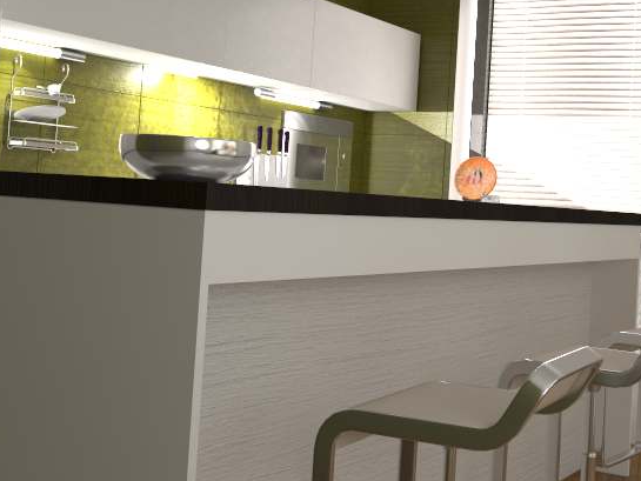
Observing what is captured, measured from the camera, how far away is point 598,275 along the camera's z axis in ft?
14.9

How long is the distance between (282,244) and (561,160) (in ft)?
11.8

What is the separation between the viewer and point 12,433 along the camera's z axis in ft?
7.50

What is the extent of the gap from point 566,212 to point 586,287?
961mm

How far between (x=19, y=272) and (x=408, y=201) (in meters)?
0.96

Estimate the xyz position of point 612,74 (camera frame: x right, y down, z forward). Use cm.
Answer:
(154, -87, 536)

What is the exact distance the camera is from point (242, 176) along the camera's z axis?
4.88m

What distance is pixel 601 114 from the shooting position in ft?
17.7

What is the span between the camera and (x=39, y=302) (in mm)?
2248

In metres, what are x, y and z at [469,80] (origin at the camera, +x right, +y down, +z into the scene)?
(0.84, -0.90, 5.80)

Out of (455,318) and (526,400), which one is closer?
(526,400)

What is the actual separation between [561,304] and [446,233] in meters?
1.56

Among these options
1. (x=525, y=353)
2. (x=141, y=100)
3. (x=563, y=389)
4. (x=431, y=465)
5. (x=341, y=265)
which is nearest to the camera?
(x=563, y=389)

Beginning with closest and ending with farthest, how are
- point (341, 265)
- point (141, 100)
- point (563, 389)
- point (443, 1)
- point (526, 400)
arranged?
point (526, 400), point (563, 389), point (341, 265), point (141, 100), point (443, 1)

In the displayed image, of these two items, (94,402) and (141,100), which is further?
(141,100)

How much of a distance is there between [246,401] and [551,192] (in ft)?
11.2

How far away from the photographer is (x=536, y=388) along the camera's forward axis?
1.75 meters

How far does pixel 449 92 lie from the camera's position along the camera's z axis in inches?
223

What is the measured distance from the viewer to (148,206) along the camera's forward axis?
208cm

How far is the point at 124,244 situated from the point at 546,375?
879mm

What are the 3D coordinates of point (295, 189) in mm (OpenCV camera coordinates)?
(-52, -109, 2243)

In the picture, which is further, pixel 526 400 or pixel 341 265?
pixel 341 265

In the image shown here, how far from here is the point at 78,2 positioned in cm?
366
